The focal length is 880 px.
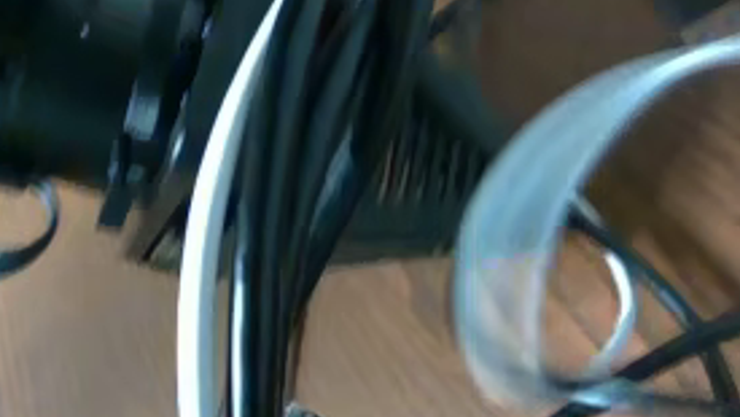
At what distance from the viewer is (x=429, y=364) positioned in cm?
26.0

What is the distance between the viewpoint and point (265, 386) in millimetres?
85

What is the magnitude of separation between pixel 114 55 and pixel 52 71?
1.3 centimetres

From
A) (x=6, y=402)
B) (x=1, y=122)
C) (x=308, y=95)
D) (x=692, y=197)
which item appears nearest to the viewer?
(x=308, y=95)

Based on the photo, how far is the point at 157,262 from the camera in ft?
0.660

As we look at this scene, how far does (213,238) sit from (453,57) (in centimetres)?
22.8

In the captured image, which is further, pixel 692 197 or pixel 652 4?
pixel 652 4

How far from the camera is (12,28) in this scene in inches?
6.52

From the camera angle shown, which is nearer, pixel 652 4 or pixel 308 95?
pixel 308 95

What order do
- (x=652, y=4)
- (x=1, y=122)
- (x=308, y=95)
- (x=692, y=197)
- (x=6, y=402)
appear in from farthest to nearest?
(x=6, y=402) → (x=652, y=4) → (x=692, y=197) → (x=1, y=122) → (x=308, y=95)

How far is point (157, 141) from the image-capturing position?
17.5 centimetres

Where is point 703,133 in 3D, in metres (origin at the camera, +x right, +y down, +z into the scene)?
(0.084, -0.020, 0.242)

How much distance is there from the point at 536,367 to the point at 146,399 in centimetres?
15.6

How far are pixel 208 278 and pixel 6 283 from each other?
1.232ft

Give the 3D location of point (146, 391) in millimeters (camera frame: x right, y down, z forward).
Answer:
(-86, 70, 327)

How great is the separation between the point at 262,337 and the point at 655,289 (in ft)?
0.541

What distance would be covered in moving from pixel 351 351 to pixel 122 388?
110 mm

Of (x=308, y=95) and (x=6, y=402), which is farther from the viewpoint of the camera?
(x=6, y=402)

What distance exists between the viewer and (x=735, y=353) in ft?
0.706

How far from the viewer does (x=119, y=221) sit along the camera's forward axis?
187 millimetres

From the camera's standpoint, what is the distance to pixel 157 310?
341mm

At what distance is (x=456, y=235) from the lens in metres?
0.207

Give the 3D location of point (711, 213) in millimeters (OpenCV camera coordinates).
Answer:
(82, 1, 232)
